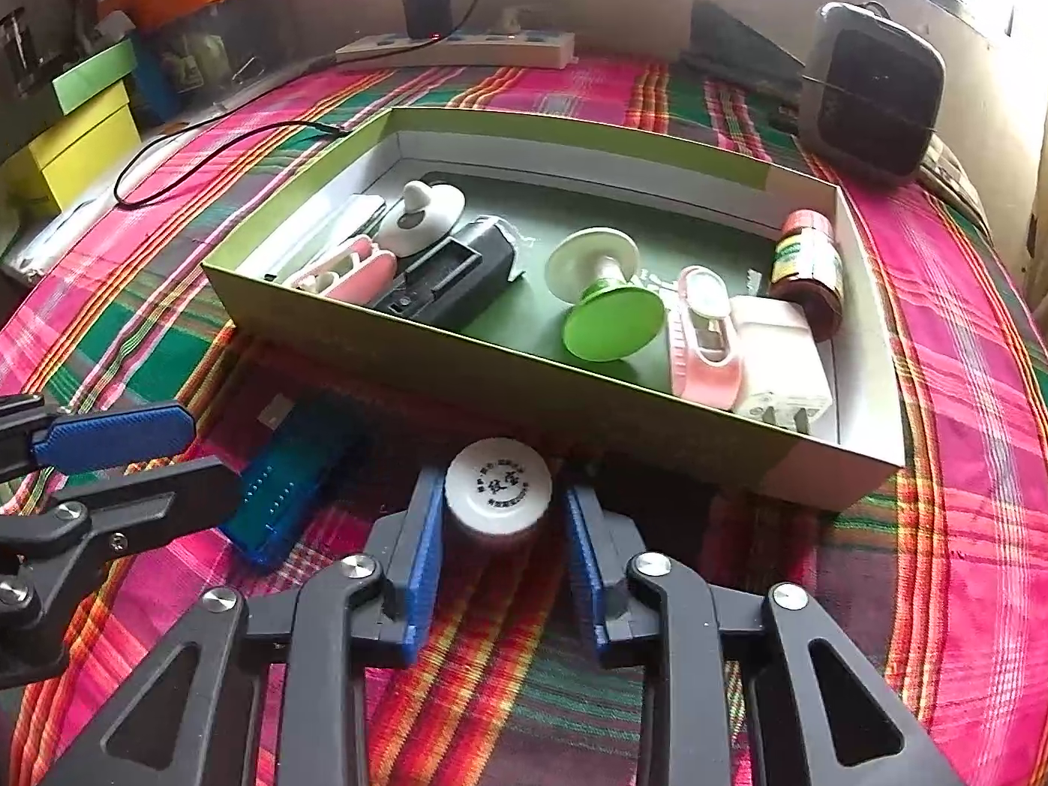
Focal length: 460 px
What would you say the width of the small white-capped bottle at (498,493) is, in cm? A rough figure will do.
about 3cm
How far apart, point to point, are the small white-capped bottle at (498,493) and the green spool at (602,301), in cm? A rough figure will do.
about 6cm
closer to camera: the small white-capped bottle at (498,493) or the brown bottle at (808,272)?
the small white-capped bottle
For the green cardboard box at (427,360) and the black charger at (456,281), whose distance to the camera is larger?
the black charger
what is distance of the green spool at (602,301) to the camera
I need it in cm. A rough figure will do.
about 13cm
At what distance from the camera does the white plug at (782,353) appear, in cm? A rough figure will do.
about 13cm
